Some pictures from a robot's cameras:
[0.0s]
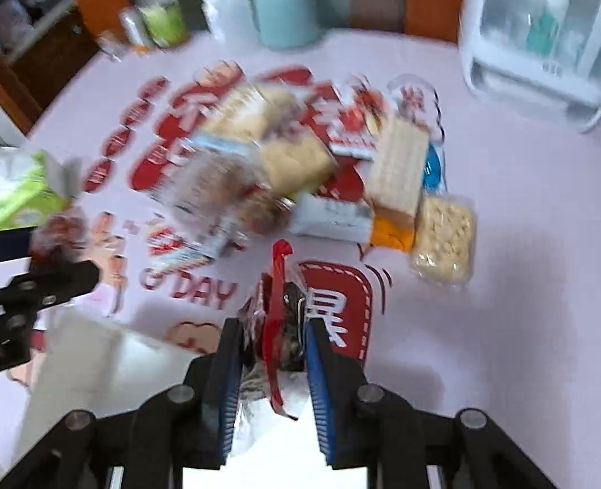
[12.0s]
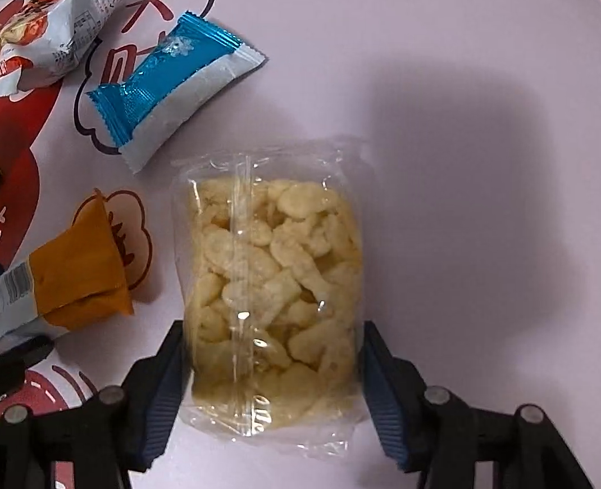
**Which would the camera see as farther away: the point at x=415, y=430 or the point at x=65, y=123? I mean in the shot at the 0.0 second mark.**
It would be the point at x=65, y=123.

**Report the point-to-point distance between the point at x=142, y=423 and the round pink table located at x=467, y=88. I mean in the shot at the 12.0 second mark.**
approx 187 millimeters

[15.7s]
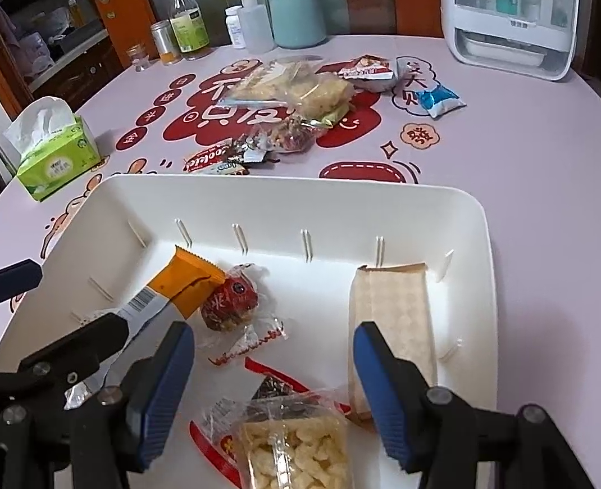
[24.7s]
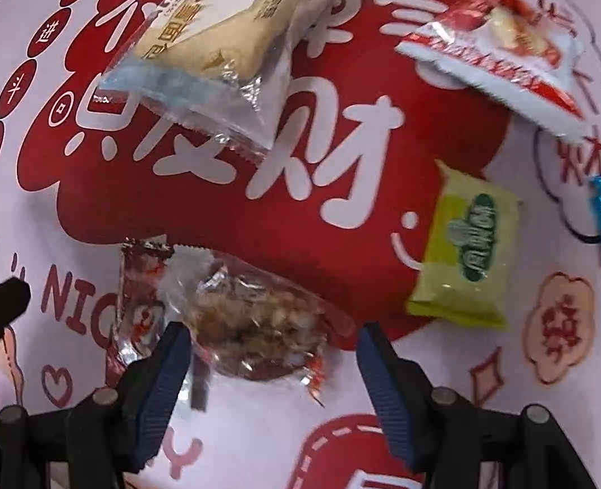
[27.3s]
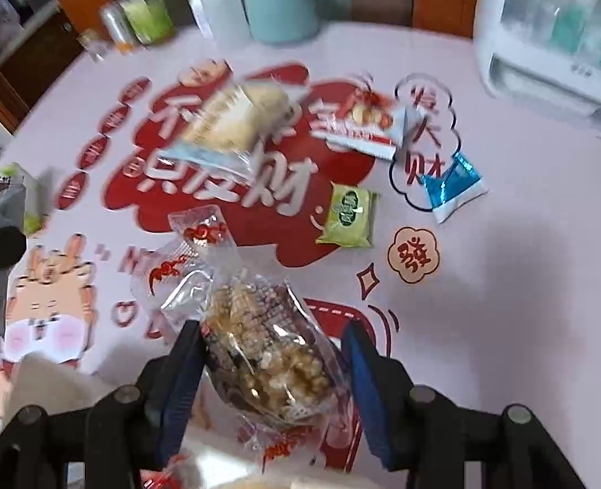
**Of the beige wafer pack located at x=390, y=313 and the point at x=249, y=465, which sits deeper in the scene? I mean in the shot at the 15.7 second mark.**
Farther: the beige wafer pack located at x=390, y=313

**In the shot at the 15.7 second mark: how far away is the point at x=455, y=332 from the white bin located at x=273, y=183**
Approximately 166 millimeters.

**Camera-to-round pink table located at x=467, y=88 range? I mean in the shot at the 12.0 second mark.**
About 145 millimeters from the camera.

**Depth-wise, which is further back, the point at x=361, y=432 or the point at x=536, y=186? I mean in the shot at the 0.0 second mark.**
The more distant is the point at x=536, y=186.

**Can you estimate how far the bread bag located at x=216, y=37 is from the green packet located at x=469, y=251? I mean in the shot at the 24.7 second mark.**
159 millimeters

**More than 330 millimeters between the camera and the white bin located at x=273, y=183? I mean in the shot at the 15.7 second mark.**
No

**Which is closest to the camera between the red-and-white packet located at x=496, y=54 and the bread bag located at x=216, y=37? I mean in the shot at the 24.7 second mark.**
The red-and-white packet, by the look of it.

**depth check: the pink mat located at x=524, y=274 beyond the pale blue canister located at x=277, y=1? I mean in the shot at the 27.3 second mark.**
No

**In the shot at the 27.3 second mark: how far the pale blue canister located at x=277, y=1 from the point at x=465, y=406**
Approximately 536 millimeters.

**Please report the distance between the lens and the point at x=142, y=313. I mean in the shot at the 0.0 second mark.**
Estimated at 347 millimeters.

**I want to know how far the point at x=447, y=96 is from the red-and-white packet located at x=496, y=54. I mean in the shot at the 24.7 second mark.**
About 45 millimeters, straight-line.

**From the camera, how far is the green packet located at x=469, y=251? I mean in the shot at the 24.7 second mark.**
About 133 millimeters from the camera.

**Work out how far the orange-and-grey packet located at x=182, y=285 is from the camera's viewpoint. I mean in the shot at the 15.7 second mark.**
Roughly 231 millimeters from the viewpoint.

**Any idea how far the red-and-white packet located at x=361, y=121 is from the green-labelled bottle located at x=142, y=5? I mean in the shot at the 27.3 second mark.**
Roughly 457 millimeters in a straight line.

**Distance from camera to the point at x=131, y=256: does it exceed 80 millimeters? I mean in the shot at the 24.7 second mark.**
Yes

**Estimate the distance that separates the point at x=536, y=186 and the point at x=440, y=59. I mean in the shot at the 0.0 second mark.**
I'd say 282 millimeters.

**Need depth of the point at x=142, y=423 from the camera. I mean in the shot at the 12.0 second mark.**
It's 66 millimeters away.

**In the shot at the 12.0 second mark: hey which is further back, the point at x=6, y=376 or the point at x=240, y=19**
The more distant is the point at x=240, y=19.

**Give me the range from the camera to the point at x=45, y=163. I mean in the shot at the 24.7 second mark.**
It's about 186 millimeters away.

